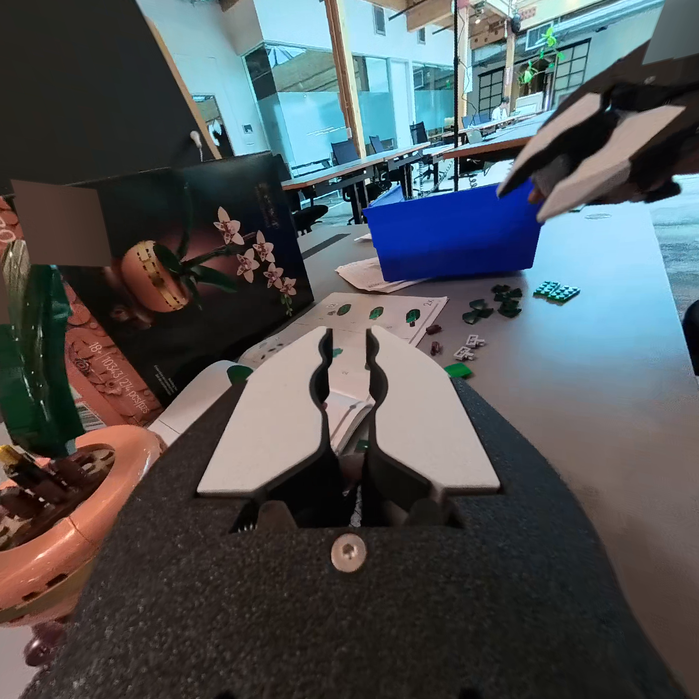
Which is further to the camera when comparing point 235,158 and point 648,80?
point 235,158

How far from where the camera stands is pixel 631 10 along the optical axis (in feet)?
14.529

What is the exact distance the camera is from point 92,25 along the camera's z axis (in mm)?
310

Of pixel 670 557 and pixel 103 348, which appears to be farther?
pixel 103 348

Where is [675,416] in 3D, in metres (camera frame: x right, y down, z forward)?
(0.197, 0.040, 0.177)

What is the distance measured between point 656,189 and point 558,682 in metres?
0.342

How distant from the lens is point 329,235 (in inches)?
31.89

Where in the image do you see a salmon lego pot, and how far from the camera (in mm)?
(56, 510), 120 mm

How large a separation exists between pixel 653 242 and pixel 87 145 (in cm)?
66.7

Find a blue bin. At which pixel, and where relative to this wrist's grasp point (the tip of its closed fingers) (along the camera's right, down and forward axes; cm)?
[454,234], offset (12.7, -13.1, 21.3)

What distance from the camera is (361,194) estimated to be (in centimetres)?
333.9

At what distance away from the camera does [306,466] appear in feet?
0.224

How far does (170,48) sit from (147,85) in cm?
545.4

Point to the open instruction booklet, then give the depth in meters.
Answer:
(378, 314), 0.364 meters

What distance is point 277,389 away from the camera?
0.090 meters

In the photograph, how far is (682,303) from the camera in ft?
4.369

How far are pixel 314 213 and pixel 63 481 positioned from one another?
3205mm

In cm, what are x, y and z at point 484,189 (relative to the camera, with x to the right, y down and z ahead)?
(14.6, -17.3, 31.7)

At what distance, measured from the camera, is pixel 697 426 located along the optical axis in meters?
0.169

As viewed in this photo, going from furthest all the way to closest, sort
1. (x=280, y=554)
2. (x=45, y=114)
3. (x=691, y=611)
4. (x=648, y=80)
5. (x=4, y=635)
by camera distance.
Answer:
(x=45, y=114)
(x=648, y=80)
(x=4, y=635)
(x=691, y=611)
(x=280, y=554)
